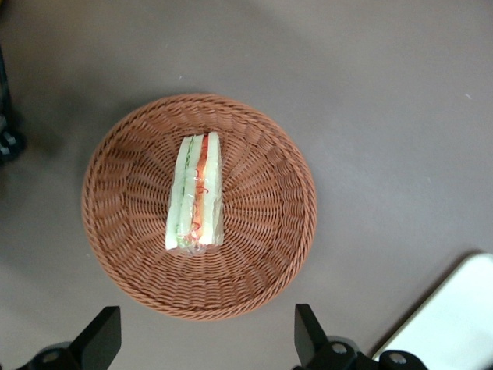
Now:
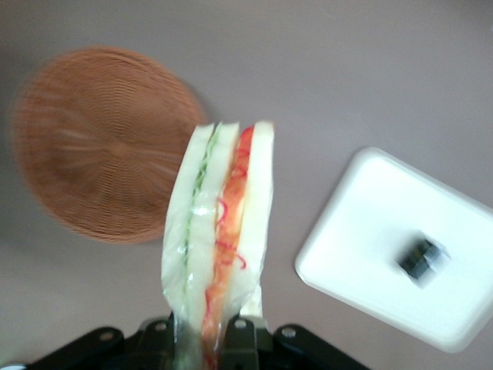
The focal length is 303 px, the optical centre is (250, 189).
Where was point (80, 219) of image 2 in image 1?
[143, 283]
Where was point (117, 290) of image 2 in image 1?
[158, 360]
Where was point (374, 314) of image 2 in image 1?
out of view
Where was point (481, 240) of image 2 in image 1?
out of view
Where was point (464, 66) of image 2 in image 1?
out of view
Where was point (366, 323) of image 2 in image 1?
out of view
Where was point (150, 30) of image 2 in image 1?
[271, 82]
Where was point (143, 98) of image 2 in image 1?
[248, 159]
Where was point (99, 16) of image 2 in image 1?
[216, 56]
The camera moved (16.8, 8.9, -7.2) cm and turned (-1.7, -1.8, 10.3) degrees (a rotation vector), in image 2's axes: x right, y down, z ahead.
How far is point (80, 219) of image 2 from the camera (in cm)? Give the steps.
Same point in image 1: (143, 283)
Lens distortion: small
With the camera's turn undone = (143, 283) rotated by (1.7, 1.8, -10.3) degrees = (172, 289)
Shift in x = 172 - 80 = 92 px
Pixels from centre = 172 - 250 = -78 px
Depth = (focal length * move right - pixels from centre * move ahead) / shift = (303 * 16.8 - (-78) * (-7.2)) / 92 = (5090.4 - 561.6) / 92 = 4528.8 / 92 = 49.2 cm
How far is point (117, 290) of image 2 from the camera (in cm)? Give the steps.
Same point in image 1: (158, 360)
Lens distortion: small
With the camera's turn undone = (158, 360) rotated by (1.7, 1.8, -10.3) degrees = (200, 360)
Shift in x = 200 - 117 = 83 px
Pixels from centre = 200 - 250 = -50 px
Depth = (focal length * move right - pixels from centre * move ahead) / shift = (303 * 16.8 - (-50) * (-7.2)) / 83 = (5090.4 - 360) / 83 = 4730.4 / 83 = 57.0 cm
